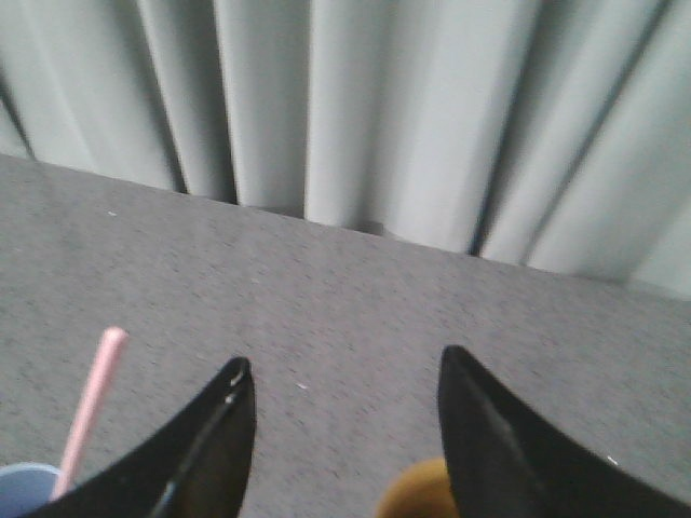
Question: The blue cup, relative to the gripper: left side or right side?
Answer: left

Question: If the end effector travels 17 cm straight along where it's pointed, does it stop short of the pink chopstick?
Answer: No

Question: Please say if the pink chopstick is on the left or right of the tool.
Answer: left

